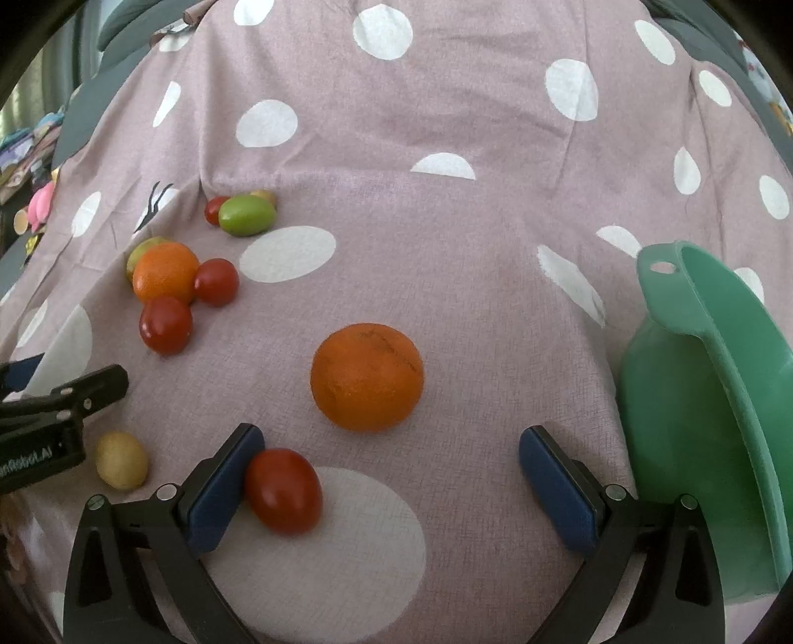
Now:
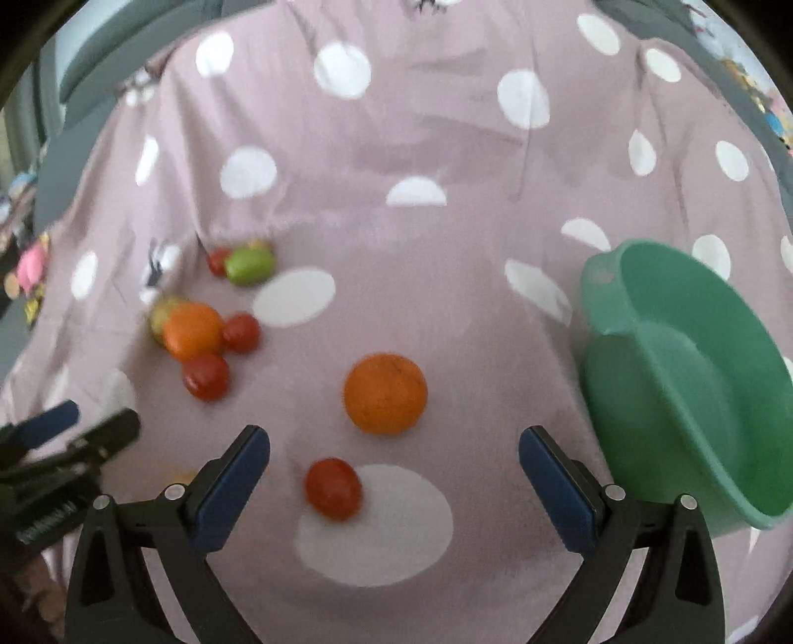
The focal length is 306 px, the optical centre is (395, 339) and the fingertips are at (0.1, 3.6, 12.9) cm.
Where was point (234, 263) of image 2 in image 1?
[230, 209]
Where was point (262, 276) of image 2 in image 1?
[259, 228]
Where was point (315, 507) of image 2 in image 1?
[253, 510]
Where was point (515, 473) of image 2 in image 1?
[514, 498]
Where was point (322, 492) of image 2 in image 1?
[266, 492]
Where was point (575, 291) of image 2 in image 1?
[610, 294]
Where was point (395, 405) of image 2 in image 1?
[376, 390]
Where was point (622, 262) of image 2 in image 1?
[683, 257]
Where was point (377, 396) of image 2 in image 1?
[354, 375]
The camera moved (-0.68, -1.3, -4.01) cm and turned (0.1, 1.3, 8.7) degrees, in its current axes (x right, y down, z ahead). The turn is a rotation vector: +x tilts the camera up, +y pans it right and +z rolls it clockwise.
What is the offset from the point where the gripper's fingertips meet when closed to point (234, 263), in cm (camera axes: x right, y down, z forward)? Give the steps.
In image 1: (230, 209)
Lens distortion: too large to triangulate
Depth ≈ 23.3 cm
Right of the camera ≈ -13.9 cm
Down from the camera ≈ -6.6 cm
From the fingertips = (right, down, depth) - fingertips = (-13.9, -6.6, 23.3) - (0.1, 3.6, 12.9) = (-14.0, -10.2, 10.4) cm
Between the fingers? no
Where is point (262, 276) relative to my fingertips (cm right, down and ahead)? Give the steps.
In image 1: (259, 228)
Lens distortion: too large to triangulate
Depth ≈ 24.2 cm
Right of the camera ≈ -11.4 cm
Down from the camera ≈ -5.4 cm
From the fingertips = (right, down, depth) - fingertips = (-11.4, -5.4, 24.2) - (0.1, 3.6, 12.9) = (-11.5, -9.0, 11.3) cm
Between the fingers? no
